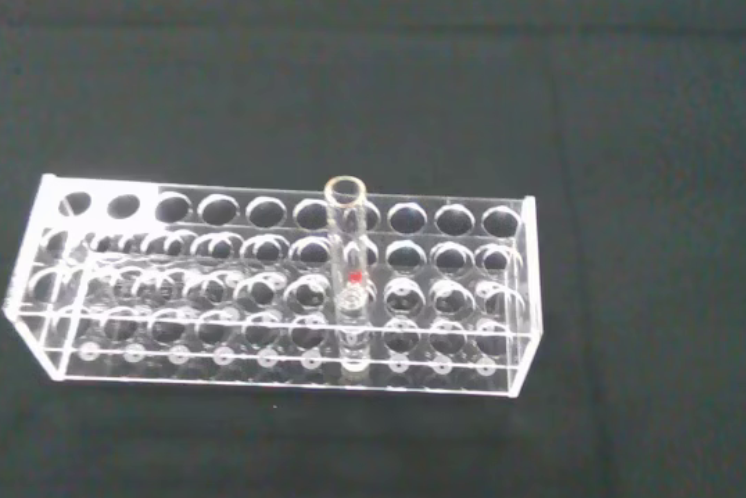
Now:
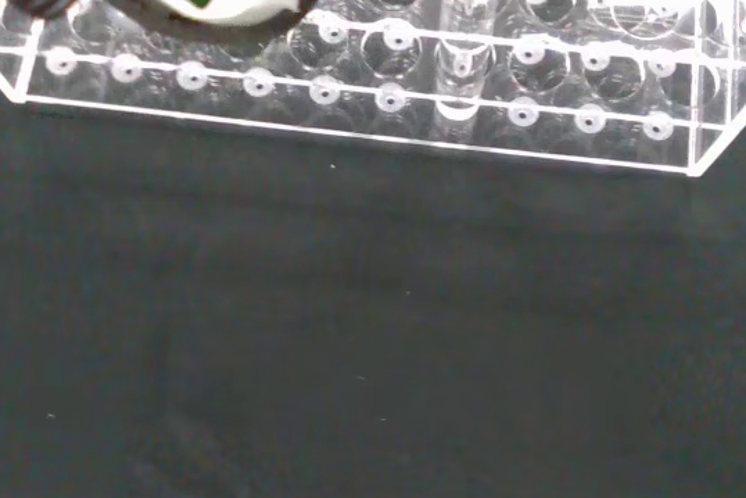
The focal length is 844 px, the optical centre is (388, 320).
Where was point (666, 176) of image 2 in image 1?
[496, 398]
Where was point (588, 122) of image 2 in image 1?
[441, 368]
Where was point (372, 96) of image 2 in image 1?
[299, 361]
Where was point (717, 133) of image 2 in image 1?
[516, 371]
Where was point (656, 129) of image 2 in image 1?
[485, 370]
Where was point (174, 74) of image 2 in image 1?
[167, 356]
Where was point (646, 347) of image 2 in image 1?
out of view
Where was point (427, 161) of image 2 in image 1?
[341, 399]
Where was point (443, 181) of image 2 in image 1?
[350, 411]
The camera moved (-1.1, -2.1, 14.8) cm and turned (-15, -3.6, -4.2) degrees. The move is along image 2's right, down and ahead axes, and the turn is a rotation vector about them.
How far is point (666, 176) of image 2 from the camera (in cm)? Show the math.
In image 1: (496, 398)
Lens distortion: small
Without the rotation = (496, 398) rotated by (15, 3.6, 4.2) degrees = (554, 185)
Shift in x = 554 - 666 = -112 px
Pixels from centre = 554 - 388 = 166 px
Depth = (focal length × move right - pixels from centre × move ahead) / shift = (844 × (-1.1) - 166 × 14.8) / (-112) = (-928.4 - 2456.8) / (-112) = -3385.2 / (-112) = 30.2 cm
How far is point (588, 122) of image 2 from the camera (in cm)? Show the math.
In image 1: (441, 368)
Lens distortion: small
Without the rotation = (441, 368) rotated by (15, 3.6, 4.2) degrees = (501, 150)
Shift in x = 501 - 588 = -87 px
Pixels from centre = 501 - 388 = 113 px
Depth = (focal length × move right - pixels from centre × move ahead) / shift = (844 × (-1.1) - 113 × 14.8) / (-87) = (-928.4 - 1672.4) / (-87) = -2600.8 / (-87) = 29.9 cm
